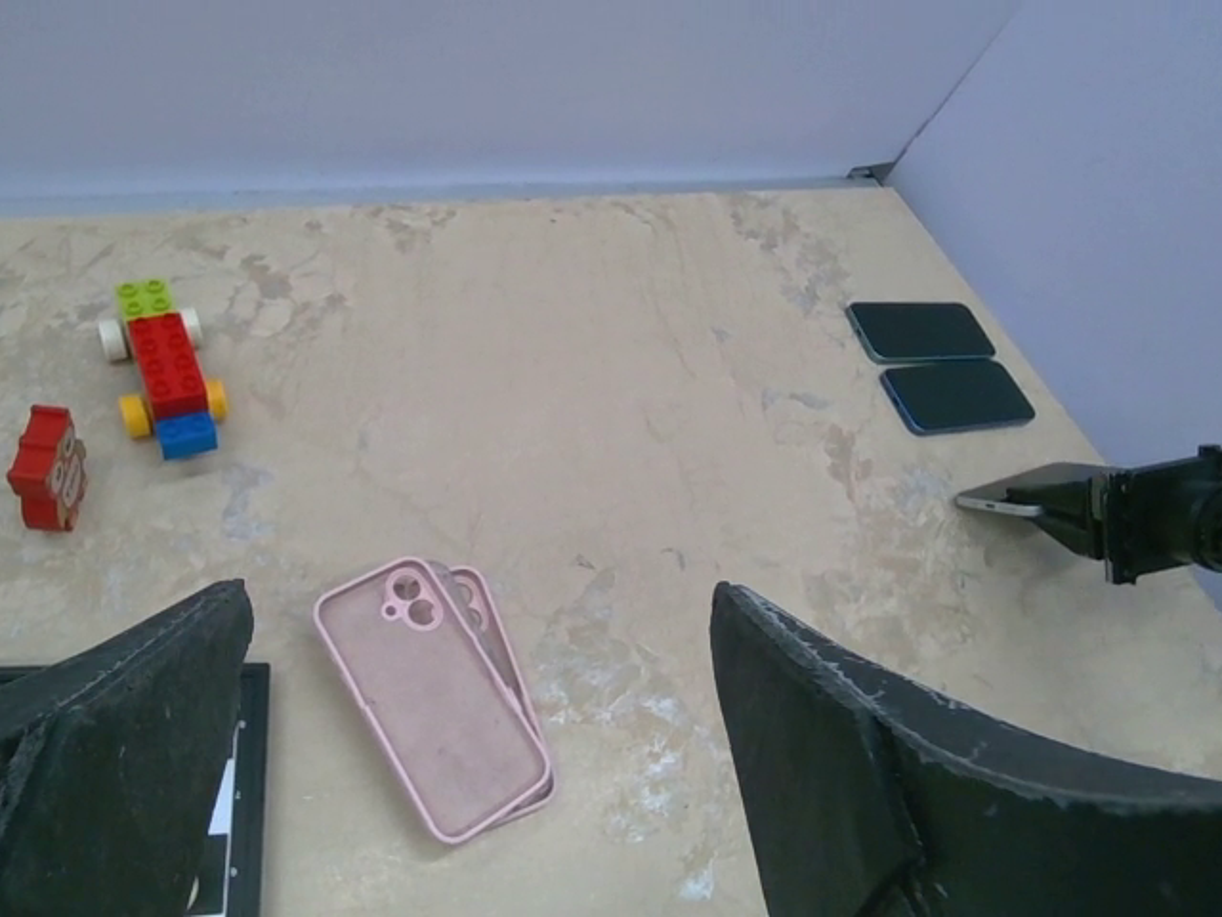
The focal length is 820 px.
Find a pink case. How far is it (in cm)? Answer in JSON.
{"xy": [463, 746], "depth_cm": 45.0}
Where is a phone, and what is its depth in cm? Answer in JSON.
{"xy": [913, 333], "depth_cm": 77.5}
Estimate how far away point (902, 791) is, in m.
0.076
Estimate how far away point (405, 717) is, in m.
0.446
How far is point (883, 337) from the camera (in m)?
0.762
